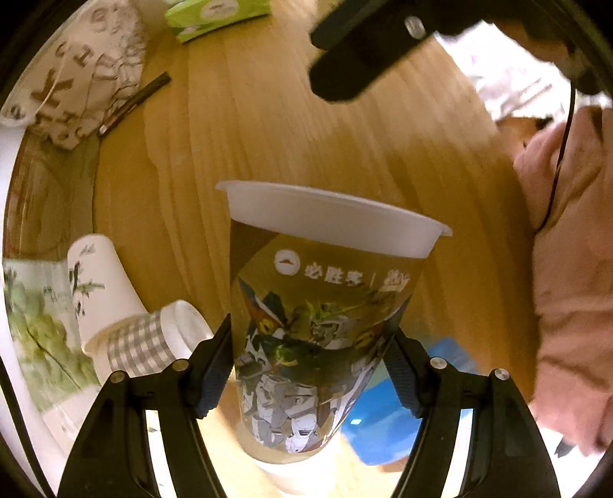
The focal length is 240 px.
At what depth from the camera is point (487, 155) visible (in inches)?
7.14

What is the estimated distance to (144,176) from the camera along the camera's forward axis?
17.5 centimetres

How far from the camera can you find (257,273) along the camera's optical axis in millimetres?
68

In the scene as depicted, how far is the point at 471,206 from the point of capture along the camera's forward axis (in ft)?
0.587

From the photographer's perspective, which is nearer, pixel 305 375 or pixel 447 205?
pixel 305 375

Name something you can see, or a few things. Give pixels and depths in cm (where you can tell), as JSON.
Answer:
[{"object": "wooden table", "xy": [287, 134], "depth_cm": 17.8}, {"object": "clear plastic cup", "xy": [318, 307]}]

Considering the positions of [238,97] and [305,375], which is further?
[238,97]

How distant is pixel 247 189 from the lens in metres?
0.065

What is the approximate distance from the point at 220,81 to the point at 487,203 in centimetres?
29.3

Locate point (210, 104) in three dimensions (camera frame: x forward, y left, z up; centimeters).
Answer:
(17.8, 9.2, 14.5)

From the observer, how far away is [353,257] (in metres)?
0.060

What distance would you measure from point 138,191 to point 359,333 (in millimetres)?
220

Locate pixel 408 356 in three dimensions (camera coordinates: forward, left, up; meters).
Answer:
(0.080, -0.039, -0.039)

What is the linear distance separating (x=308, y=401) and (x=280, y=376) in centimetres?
1.6

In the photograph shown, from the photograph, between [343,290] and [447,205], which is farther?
[447,205]

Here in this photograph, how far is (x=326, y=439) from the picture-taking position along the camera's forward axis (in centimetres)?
9.7

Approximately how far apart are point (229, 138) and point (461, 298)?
0.246 meters

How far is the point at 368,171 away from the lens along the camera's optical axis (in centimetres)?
17.8
